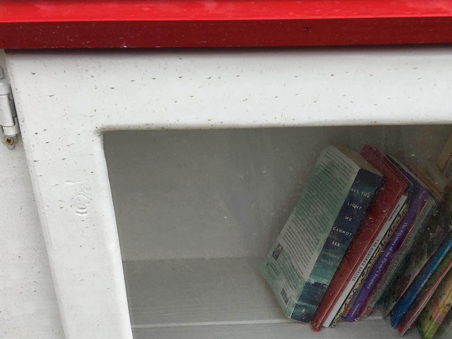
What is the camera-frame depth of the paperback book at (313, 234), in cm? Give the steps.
Edges: (358, 154), (281, 309)
Actual span across the view ≈ 24.9 cm
Apparent span = √((358 − 281)² + (309 − 154)²) = 173 px
Focal length ≈ 570 px
Depth = focal length × actual span / apparent span = 570 × 24.9 / 173 = 82.0 cm
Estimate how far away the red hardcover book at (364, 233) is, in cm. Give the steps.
Edges: (371, 147), (316, 331)
Actual span across the view ≈ 27.7 cm
Apparent span = √((371 − 316)² + (331 − 147)²) = 192 px
Depth = focal length × actual span / apparent span = 570 × 27.7 / 192 = 82.2 cm
